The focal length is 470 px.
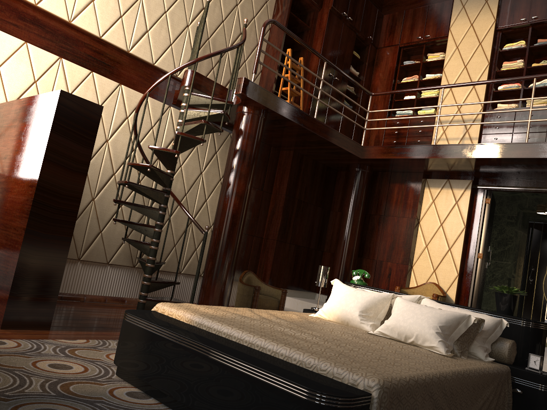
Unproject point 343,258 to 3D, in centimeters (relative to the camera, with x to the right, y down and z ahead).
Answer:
(92, 71, 625)

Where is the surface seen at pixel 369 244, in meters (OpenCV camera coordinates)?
(1.31, 0.54, 6.46)

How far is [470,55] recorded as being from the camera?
616cm

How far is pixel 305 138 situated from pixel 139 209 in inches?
85.9

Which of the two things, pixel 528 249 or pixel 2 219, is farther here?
pixel 528 249

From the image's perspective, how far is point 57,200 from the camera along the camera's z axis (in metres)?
3.11

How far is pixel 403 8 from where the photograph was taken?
7476 millimetres

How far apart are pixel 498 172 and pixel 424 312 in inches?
128

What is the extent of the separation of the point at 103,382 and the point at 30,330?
1.06 meters

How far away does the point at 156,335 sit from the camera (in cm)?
222

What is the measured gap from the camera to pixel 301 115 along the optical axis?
202 inches

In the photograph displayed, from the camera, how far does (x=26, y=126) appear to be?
334 cm

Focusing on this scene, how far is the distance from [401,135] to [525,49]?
5.94 feet

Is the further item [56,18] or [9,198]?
[56,18]

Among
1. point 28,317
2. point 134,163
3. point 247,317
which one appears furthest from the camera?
point 134,163

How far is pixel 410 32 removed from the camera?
6.91 meters

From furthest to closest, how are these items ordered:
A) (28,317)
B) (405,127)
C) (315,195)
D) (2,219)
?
(315,195) > (405,127) > (2,219) > (28,317)

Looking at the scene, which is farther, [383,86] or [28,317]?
[383,86]

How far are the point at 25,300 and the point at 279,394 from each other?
2.06m

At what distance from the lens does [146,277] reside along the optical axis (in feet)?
14.4

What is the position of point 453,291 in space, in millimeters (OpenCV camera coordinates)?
(2161, 1034, 5679)

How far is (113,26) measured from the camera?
15.1 ft

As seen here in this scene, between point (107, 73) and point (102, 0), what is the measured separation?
0.67 meters
